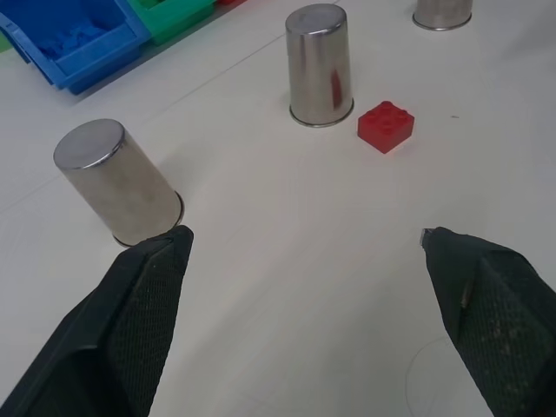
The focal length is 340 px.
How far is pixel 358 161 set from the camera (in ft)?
0.90

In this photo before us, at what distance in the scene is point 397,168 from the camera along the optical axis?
0.26 meters

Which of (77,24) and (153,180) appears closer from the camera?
(153,180)

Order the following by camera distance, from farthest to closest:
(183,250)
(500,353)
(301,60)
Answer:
(301,60) > (183,250) > (500,353)

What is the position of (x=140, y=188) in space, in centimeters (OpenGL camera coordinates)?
(-9.4, 1.4, -23.4)

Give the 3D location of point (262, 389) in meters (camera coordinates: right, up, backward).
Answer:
(-0.009, -0.100, -0.190)

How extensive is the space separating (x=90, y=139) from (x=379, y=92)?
0.24 m

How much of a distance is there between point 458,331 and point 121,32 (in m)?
0.45

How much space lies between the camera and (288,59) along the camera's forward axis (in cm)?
27.6

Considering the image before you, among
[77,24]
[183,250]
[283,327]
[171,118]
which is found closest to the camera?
[183,250]

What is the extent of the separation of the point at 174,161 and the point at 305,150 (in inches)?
4.72

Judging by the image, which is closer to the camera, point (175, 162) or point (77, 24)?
point (175, 162)

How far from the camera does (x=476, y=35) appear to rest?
35.1 cm

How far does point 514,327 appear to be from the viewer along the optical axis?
2.46 inches

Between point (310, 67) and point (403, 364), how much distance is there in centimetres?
21.7

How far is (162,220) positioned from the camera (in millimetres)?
260

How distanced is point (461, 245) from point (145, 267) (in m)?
0.07

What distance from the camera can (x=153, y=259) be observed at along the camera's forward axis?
75 millimetres

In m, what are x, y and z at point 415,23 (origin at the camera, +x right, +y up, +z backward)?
(0.153, 0.209, -0.380)

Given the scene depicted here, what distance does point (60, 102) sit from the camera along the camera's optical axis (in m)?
0.41

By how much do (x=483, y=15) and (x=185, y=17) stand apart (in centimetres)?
34.7

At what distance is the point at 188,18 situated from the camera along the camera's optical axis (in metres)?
0.45

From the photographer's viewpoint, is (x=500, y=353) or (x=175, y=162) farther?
(x=175, y=162)
